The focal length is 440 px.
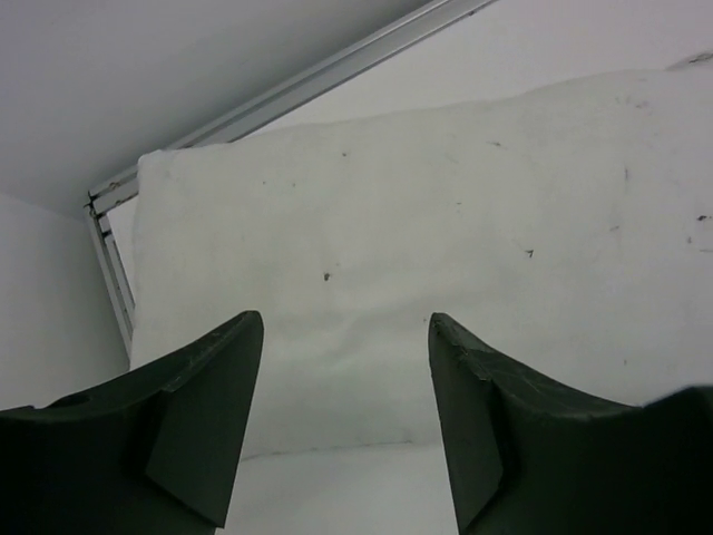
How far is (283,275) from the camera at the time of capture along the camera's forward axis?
0.327m

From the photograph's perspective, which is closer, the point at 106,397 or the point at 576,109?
the point at 106,397

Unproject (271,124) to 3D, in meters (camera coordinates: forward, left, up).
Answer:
(0.555, 0.113, 0.191)

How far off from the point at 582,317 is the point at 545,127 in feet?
0.438

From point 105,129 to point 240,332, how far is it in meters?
0.536

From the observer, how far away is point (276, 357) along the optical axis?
0.331 meters

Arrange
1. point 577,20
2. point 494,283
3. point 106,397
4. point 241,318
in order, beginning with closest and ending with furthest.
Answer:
point 106,397 → point 241,318 → point 494,283 → point 577,20

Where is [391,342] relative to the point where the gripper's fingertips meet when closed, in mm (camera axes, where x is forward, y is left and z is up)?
(162, -29, -33)

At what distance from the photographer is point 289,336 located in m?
0.327

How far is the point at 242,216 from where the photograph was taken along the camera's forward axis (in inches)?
13.52

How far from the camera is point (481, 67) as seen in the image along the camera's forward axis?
507mm

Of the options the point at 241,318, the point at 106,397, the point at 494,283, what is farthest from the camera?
the point at 494,283

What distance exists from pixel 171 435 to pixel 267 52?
54.6cm

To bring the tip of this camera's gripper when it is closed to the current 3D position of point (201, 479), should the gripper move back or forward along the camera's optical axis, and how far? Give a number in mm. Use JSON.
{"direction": "back", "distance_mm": 51}

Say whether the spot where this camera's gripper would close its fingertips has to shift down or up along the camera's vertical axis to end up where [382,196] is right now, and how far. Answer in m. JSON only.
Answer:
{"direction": "up", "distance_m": 0.071}

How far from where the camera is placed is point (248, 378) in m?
0.139

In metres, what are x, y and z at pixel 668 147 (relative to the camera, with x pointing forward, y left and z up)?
(0.283, -0.203, 0.083)

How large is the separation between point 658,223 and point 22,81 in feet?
1.928

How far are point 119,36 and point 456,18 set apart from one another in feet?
1.253

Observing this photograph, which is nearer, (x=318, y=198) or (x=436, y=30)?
(x=318, y=198)

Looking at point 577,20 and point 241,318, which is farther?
point 577,20

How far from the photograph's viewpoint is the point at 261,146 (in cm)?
35.0

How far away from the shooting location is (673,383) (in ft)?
0.932

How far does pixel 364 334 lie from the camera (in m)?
0.314

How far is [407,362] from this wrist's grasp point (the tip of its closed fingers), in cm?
17.3

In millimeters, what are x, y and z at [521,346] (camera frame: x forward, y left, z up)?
(296, -111, -49)

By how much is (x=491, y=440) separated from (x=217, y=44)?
54.0cm
